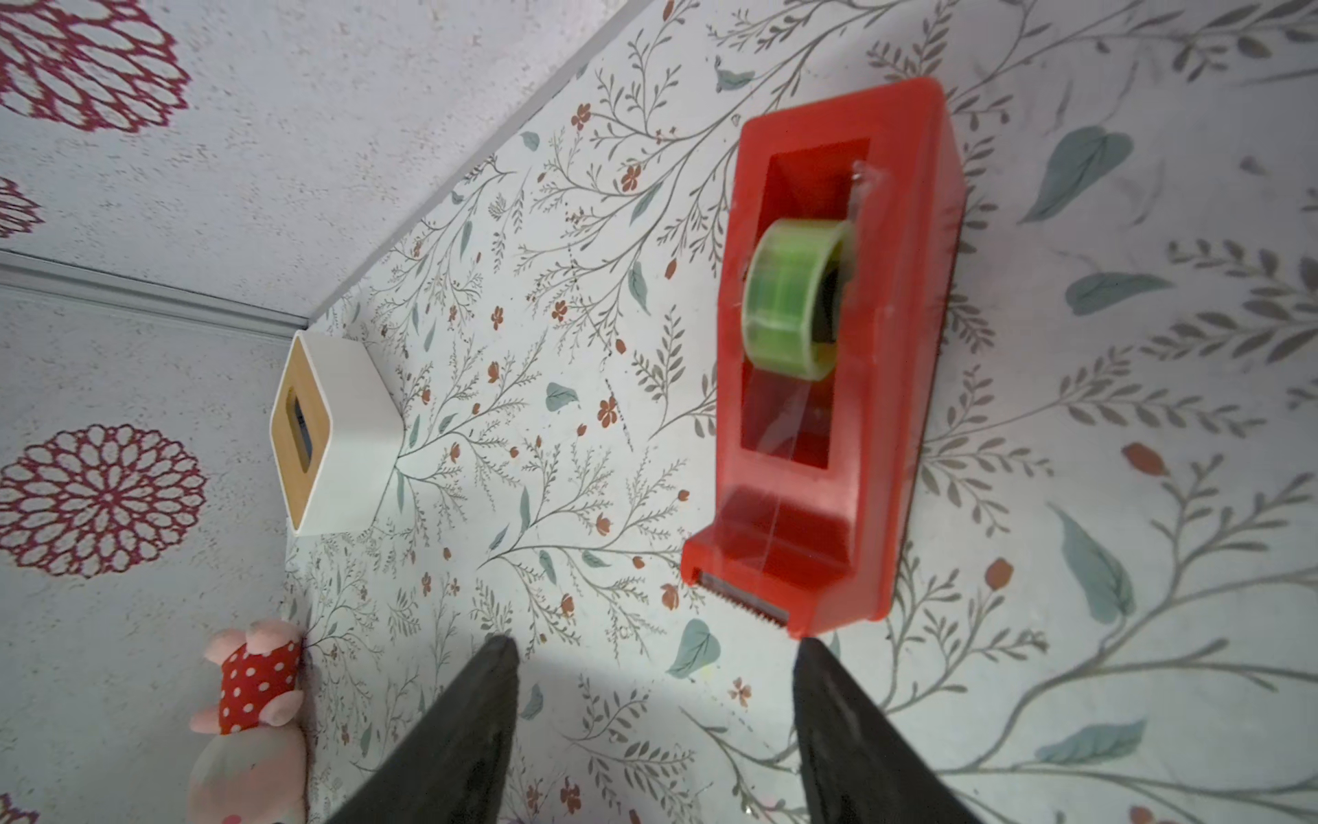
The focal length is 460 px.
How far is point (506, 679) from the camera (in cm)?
9.0
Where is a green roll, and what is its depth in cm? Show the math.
Location: (791, 314)
Edge pixels: (746, 284), (841, 302)
Span in pixels = sqrt((841 - 746)**2 + (302 - 284)**2) = 97 px
True span ~ 2.6 cm
Distance from the camera = focal length * true span / span in pixels = 460 * 2.6 / 97 = 12.3 cm
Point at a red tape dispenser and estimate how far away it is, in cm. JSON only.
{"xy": [906, 357], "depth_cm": 13.5}
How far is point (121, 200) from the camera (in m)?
0.466
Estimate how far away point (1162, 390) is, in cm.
13.4
